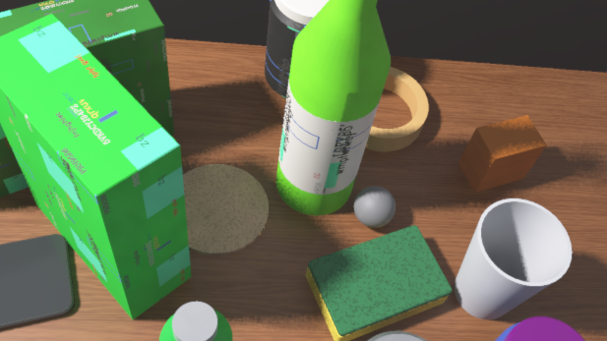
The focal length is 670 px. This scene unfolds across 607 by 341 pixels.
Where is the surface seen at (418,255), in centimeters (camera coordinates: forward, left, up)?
(60.5, -10.5, -7.7)

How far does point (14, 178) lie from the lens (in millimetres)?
615

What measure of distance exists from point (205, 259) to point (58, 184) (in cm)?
17.2

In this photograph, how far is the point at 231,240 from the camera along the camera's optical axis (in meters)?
0.621

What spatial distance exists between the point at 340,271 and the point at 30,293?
26.0 cm

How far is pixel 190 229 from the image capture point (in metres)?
0.623

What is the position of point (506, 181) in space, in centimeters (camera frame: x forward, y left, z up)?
(68.8, -21.1, -1.1)

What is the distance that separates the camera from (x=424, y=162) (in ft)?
2.288

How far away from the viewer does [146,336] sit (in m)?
0.569

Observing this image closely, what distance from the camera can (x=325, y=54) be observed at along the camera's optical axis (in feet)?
1.583

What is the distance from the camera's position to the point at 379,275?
0.590m

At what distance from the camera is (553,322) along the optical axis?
0.498 metres

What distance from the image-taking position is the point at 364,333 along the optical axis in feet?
1.913

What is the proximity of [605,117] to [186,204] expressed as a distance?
487 millimetres

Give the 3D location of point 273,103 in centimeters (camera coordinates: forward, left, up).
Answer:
(71.9, 3.1, 7.1)

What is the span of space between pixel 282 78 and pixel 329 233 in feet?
0.562

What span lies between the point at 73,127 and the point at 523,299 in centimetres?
37.4
